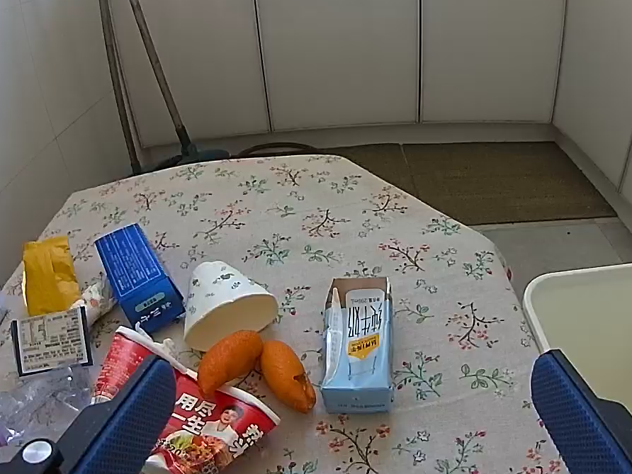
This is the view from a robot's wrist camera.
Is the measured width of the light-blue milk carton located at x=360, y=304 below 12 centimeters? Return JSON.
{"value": true}
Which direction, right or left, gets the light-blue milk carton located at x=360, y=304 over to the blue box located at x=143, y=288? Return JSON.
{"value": "left"}
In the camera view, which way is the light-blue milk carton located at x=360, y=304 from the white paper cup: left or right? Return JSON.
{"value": "right"}
